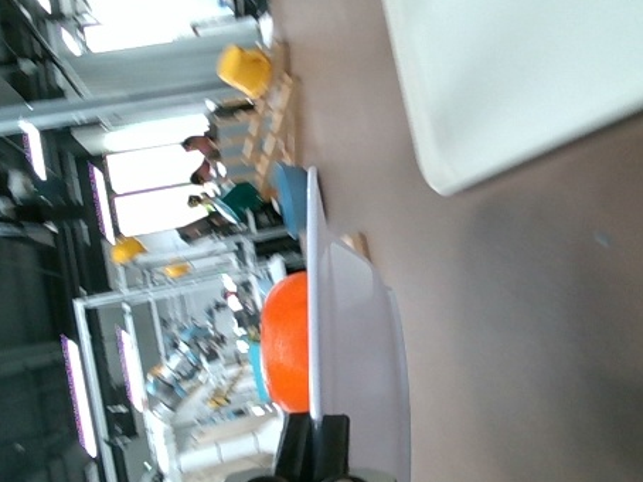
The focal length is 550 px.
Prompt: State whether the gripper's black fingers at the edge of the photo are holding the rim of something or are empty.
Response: They appear to be on a bin's rim

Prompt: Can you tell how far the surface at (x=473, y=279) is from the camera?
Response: About 40.1 centimetres.

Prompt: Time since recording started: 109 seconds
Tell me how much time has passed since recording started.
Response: 109 seconds

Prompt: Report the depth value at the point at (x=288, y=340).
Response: About 23.2 centimetres.

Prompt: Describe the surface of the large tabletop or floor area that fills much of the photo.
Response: It is a mostly plain, smooth-looking brownish surface with a soft, darker shadow on it.

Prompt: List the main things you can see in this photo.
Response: Bins, a white tray, people, pallets, ceiling lights

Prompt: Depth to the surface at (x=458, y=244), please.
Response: About 41.8 centimetres.

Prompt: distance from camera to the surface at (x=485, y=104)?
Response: About 32.5 centimetres.

